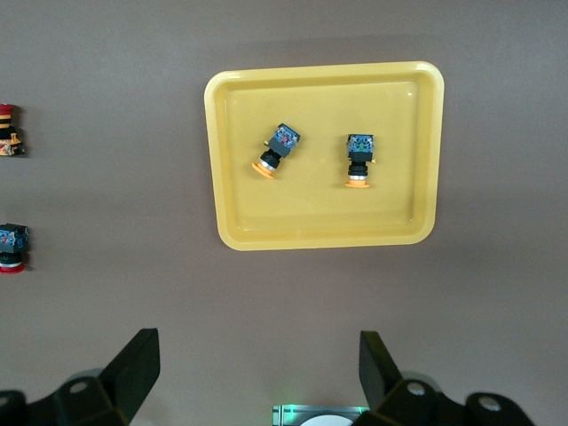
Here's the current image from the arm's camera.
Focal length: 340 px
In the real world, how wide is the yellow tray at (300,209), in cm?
33.3 cm
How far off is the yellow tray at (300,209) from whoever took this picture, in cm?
55.2 cm
